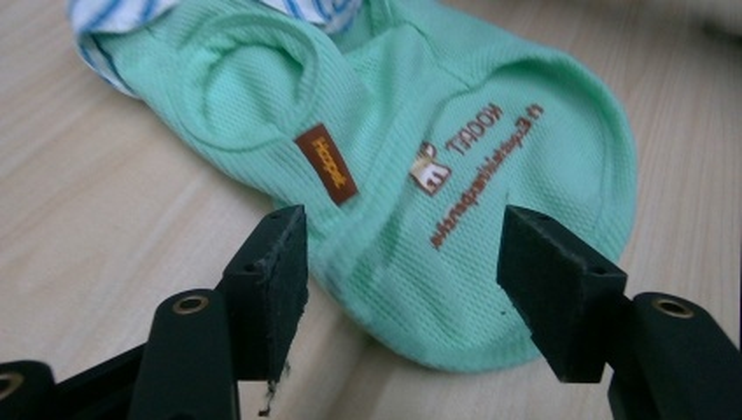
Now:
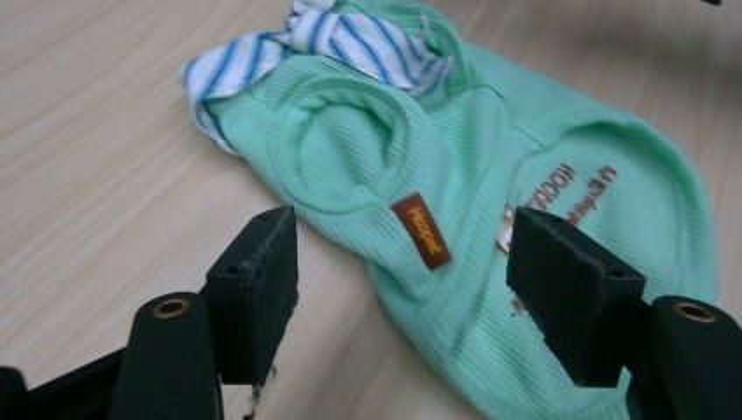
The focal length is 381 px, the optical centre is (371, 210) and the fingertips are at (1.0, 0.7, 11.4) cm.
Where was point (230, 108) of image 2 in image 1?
[126, 47]
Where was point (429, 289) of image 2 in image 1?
[334, 223]
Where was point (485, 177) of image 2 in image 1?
[400, 111]
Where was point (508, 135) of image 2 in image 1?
[429, 73]
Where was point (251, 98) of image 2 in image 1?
[150, 37]
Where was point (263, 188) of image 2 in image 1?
[166, 131]
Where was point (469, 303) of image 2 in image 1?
[375, 235]
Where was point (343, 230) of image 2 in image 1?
[245, 167]
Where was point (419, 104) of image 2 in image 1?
[330, 38]
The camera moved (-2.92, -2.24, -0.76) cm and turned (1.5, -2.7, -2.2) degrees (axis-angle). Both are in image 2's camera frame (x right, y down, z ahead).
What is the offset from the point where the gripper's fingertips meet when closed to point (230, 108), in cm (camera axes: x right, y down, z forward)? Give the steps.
Match in image 1: (126, 47)
Lens distortion: small
Without the rotation = (126, 47) rotated by (-1.5, 2.7, 2.2) degrees = (159, 54)
Disparity in x = 159 - 230 = -71 px
Pixels from centre = 159 - 371 = -212 px
Depth = (focal length * move right - pixels from centre * move ahead) / disparity = (381 * (-2.92) - (-212) * (-0.76)) / (-71) = (-1112.52 - 161.12) / (-71) = -1273.64 / (-71) = 17.9 cm
Right of the camera = (x - centre x) * depth / focal length = (230 - 371) * 17.9 / 381 = -6.6 cm
Down from the camera = (y - centre y) * depth / focal length = (108 - 210) * 17.9 / 381 = -4.8 cm
From the fingertips = (right, down, depth) - fingertips = (-6.6, -4.8, 17.9) - (1.0, 0.7, 11.4) = (-7.6, -5.5, 6.5) cm
Would closing now pinch that exact spot? no
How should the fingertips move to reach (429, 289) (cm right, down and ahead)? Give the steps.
Match in image 1: (334, 223)
Lens distortion: small
Without the rotation = (334, 223) rotated by (-1.5, 2.7, 2.2) degrees = (351, 232)
Disparity in x = 351 - 429 = -78 px
Pixels from centre = 351 - 371 = -20 px
Depth = (focal length * move right - pixels from centre * move ahead) / disparity = (381 * (-2.92) - (-20) * (-0.76)) / (-78) = (-1112.52 - 15.2) / (-78) = -1127.72 / (-78) = 14.5 cm
Right of the camera = (x - centre x) * depth / focal length = (429 - 371) * 14.5 / 381 = 2.2 cm
Down from the camera = (y - centre y) * depth / focal length = (289 - 210) * 14.5 / 381 = 3.0 cm
From the fingertips = (right, down, depth) - fingertips = (2.2, 3.0, 14.5) - (1.0, 0.7, 11.4) = (1.2, 2.3, 3.1) cm
Would closing now pinch that exact spot? no
